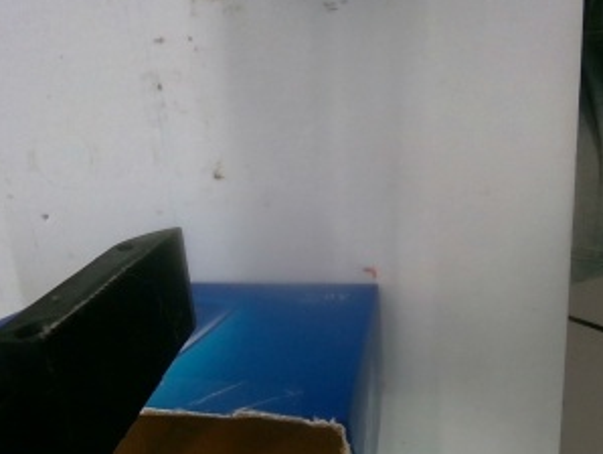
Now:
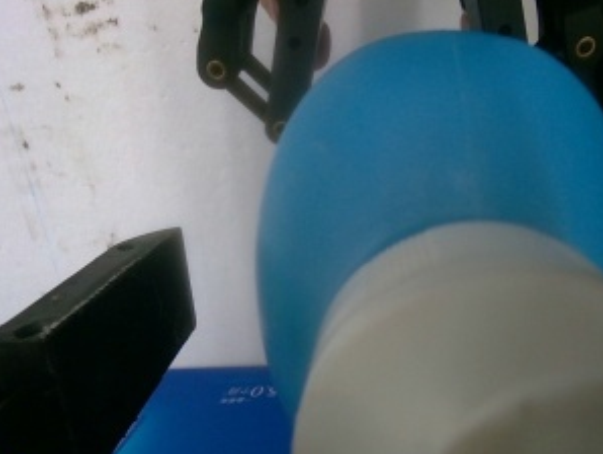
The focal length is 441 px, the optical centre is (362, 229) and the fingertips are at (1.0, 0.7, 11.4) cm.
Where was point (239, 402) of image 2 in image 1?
[315, 303]
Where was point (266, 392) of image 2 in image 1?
[336, 297]
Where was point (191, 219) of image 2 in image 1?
[284, 151]
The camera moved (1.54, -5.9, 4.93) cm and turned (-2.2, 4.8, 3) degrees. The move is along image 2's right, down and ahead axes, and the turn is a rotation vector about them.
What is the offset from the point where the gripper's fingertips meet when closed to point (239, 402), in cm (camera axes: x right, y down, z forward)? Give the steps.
In image 1: (315, 303)
Lens distortion: small
Corrected for the turn = (315, 303) rotated by (2.2, -4.8, -3) degrees = (281, 290)
Shift in y = 290 - 402 = -112 px
Pixels from centre = 290 - 229 = 61 px
Depth = (focal length * move down - pixels from centre * move ahead) / shift = (441 * (-5.9) - 61 * 4.93) / (-112) = (-2601.9 - 300.73) / (-112) = -2902.63 / (-112) = 25.9 cm
Right of the camera = (x - centre x) * depth / focal length = (239 - 362) * 25.9 / 441 = -7.2 cm
Down from the camera = (y - centre y) * depth / focal length = (402 - 229) * 25.9 / 441 = 10.2 cm
From the fingertips = (right, down, depth) - fingertips = (-7.2, 10.2, 25.9) - (1.0, 0.7, 11.4) = (-8.2, 9.5, 14.5) cm
Between the fingers? no
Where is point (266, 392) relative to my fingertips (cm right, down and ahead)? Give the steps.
In image 1: (336, 297)
Lens distortion: small
Corrected for the turn = (336, 297) rotated by (2.2, -4.8, -3) degrees = (302, 282)
Shift in y = 282 - 392 = -110 px
Pixels from centre = 282 - 229 = 53 px
Depth = (focal length * move down - pixels from centre * move ahead) / shift = (441 * (-5.9) - 53 * 4.93) / (-110) = (-2601.9 - 261.29) / (-110) = -2863.19 / (-110) = 26.0 cm
Right of the camera = (x - centre x) * depth / focal length = (266 - 362) * 26.0 / 441 = -5.7 cm
Down from the camera = (y - centre y) * depth / focal length = (392 - 229) * 26.0 / 441 = 9.6 cm
From the fingertips = (right, down, depth) - fingertips = (-5.7, 9.6, 26.0) - (1.0, 0.7, 11.4) = (-6.7, 8.9, 14.6) cm
Between the fingers? no
